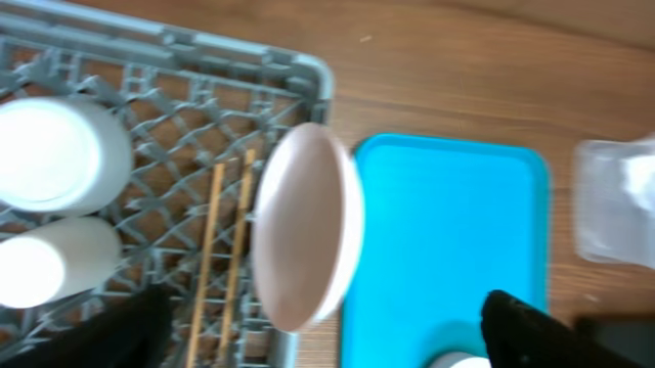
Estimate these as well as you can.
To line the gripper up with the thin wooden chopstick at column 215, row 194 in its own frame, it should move 13 centimetres left and 11 centimetres down.
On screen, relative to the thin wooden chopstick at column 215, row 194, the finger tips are lower.
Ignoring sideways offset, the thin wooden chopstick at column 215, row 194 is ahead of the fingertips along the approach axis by 27 centimetres.
